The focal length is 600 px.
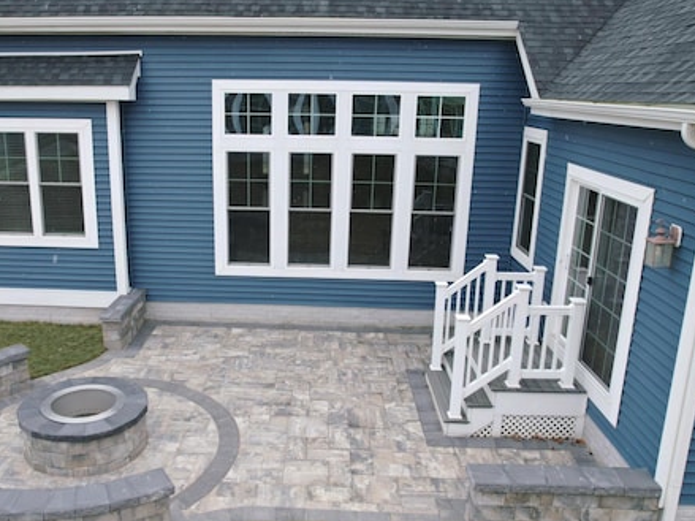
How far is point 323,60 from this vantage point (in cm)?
806

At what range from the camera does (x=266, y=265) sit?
8814mm

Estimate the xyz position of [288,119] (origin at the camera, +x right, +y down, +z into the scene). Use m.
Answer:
(-0.81, -1.93, 8.21)

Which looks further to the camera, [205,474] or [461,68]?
[461,68]

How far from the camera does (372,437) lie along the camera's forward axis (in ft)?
20.1

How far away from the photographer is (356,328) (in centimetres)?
902

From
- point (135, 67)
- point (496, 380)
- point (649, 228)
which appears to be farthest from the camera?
point (135, 67)

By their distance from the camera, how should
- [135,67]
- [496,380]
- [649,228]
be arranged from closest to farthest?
1. [649,228]
2. [496,380]
3. [135,67]

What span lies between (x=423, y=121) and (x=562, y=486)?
5148 mm

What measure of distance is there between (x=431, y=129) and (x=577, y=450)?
14.5 feet

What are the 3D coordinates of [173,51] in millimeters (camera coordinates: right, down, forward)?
(-2364, -2835, 7975)

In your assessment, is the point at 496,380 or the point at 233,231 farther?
the point at 233,231

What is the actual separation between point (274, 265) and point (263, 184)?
1197mm

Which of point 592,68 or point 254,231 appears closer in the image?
point 592,68

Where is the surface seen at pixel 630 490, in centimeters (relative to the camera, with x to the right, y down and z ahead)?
(213, 174, 478)

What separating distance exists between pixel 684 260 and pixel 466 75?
4480 millimetres

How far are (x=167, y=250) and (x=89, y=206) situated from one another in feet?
4.12

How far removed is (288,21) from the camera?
25.3 feet

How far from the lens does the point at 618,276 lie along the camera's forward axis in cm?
574

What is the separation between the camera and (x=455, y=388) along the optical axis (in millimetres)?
6210

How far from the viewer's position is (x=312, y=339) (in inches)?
336

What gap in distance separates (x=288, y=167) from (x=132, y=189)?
2.30 metres

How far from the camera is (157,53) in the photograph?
26.2ft
